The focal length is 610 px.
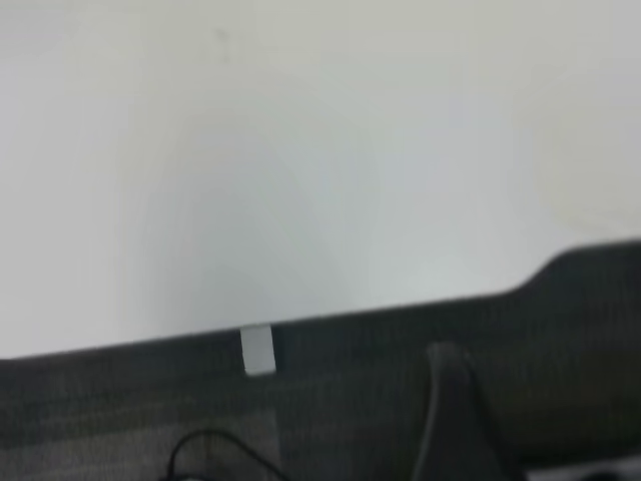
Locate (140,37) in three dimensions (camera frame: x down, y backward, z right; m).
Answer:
(-0.173, -0.509, -0.153)

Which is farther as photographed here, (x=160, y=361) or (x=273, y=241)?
(x=160, y=361)

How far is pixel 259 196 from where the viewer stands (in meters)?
0.48

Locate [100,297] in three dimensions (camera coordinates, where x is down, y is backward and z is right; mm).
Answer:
(37, -465, -171)

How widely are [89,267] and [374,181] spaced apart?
8.94 inches

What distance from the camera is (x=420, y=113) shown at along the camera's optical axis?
0.48 m

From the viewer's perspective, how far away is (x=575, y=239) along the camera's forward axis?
45.9 cm

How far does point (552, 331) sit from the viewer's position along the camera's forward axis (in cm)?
129.3

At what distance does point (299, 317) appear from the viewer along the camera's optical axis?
45.6 cm

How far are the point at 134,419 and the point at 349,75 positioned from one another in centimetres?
101.5

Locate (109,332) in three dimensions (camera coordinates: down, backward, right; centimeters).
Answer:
(6.3, -45.9, -16.2)

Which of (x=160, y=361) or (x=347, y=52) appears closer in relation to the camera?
(x=347, y=52)

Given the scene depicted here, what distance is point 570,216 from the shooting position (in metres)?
0.46

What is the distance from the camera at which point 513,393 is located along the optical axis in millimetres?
1270

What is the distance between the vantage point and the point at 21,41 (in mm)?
513

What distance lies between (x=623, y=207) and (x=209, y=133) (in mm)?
321

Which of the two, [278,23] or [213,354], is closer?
[278,23]

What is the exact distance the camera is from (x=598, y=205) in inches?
18.25

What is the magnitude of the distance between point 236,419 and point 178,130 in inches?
35.48

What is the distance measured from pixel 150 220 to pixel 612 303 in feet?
3.66
